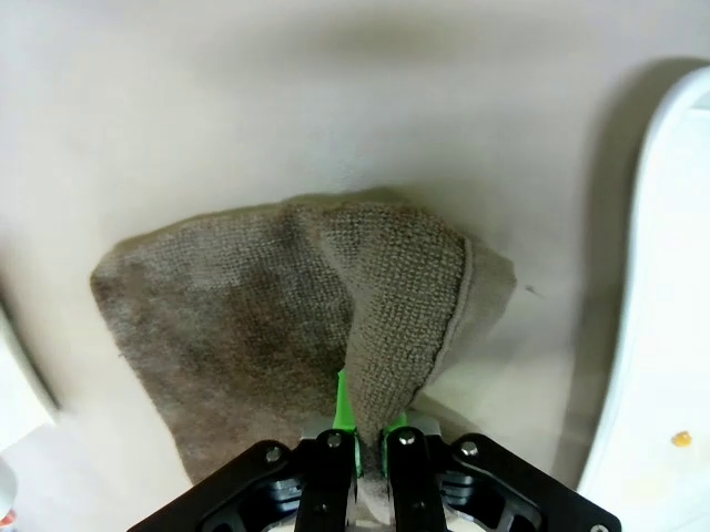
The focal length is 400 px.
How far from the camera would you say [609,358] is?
14.8 cm

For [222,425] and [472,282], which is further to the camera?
[222,425]

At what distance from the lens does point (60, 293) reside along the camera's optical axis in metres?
0.16

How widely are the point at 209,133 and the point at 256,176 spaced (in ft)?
0.07

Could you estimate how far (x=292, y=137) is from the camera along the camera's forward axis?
0.12 m

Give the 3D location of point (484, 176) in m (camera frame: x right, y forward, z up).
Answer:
(0.042, 0.125, 0.032)

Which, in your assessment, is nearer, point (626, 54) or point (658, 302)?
point (626, 54)

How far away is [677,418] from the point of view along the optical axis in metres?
0.16

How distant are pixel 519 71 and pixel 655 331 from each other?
12.1 cm

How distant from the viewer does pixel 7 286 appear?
16.1 centimetres

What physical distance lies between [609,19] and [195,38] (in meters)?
0.14

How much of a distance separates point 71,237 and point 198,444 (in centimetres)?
10.9

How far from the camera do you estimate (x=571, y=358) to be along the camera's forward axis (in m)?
0.15

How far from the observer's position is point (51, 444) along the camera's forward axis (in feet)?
0.71

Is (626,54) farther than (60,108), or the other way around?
(60,108)

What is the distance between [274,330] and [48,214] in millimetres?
118

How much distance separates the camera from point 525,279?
138 millimetres

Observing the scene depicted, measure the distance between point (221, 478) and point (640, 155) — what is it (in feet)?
0.54

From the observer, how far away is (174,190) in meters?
0.13

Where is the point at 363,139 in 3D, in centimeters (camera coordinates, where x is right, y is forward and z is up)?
(0.3, 12.3, 4.3)

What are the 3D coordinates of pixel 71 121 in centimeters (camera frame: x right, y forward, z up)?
(-11.2, 12.5, 6.1)
